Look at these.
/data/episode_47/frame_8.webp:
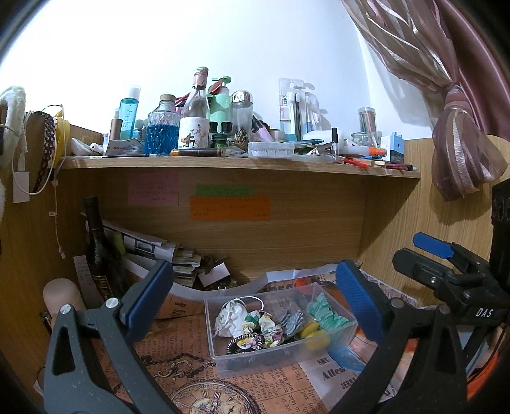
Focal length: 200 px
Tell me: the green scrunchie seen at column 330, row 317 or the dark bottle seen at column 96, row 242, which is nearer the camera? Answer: The dark bottle
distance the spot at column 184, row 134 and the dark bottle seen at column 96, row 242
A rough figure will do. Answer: 9 inches
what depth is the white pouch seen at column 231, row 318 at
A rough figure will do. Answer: 13 inches
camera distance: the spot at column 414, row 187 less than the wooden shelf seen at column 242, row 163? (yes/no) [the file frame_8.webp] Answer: No
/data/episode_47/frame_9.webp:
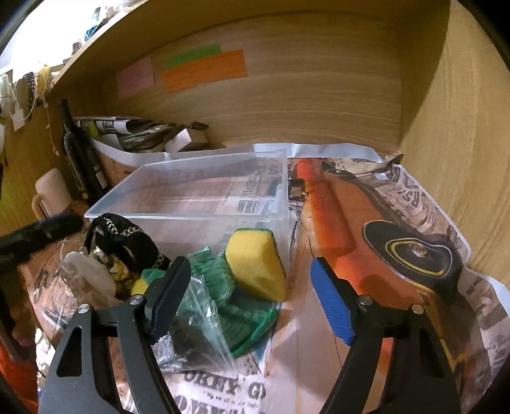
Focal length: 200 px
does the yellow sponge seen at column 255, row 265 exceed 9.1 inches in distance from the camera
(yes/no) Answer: No
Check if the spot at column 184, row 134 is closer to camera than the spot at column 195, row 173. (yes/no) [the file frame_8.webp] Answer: Yes
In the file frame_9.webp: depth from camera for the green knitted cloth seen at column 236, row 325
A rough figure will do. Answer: 5 inches
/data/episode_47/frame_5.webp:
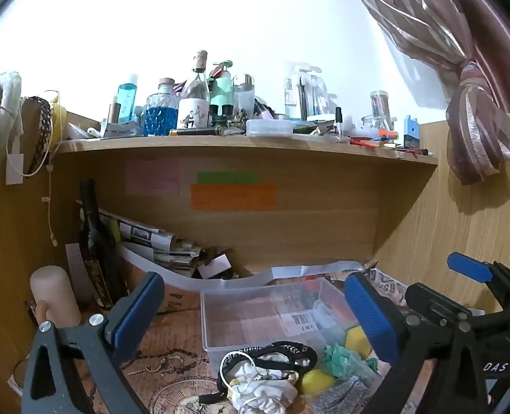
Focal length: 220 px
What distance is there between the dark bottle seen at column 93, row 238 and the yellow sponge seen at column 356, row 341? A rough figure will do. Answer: 17 inches
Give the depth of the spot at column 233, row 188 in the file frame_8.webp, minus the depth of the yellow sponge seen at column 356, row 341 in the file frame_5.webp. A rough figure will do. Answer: 9 inches
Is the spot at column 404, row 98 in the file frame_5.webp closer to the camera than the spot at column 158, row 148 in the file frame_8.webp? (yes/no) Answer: No
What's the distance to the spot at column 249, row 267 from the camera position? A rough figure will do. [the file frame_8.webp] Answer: 21 inches
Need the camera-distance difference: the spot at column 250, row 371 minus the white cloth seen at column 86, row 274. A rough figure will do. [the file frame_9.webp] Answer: -1 inch
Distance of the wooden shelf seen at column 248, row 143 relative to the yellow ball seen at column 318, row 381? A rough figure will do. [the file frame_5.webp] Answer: 13 inches
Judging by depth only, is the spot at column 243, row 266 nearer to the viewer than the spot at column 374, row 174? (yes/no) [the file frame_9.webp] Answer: Yes
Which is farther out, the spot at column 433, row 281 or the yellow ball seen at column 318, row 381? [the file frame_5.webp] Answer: The spot at column 433, row 281
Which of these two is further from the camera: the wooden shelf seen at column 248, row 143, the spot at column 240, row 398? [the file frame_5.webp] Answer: The wooden shelf seen at column 248, row 143
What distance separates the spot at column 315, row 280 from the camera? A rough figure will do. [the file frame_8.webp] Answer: 22 inches
